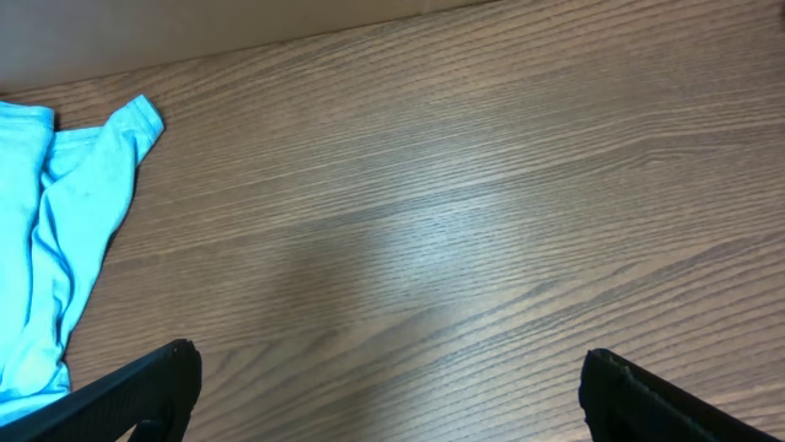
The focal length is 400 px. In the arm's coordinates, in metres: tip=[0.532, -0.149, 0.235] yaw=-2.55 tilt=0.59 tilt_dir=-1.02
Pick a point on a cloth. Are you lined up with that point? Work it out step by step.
Cloth: at (69, 167)
Where the gripper would land: (382, 302)
Error right in the image ≈ -0.266 m
Error up in the image ≈ 0.106 m
Image right, in the arm's axes = (cos(yaw), sin(yaw)) = (cos(-2.55), sin(-2.55)) = (-0.830, -0.558)
Image up, in the arm's axes = (-sin(yaw), cos(yaw)) = (0.558, -0.830)
Move = error right * image right + error up * image up = -0.266 * (-0.830, -0.558) + 0.106 * (0.558, -0.830) = (0.280, 0.060) m
Target = tip + move = (0.532, -0.149) + (0.280, 0.060) = (0.812, -0.089) m
Length of the move = sqrt(0.280^2 + 0.060^2) = 0.286 m
Lined up (within 0.02 m)? 0.286 >= 0.02, so no
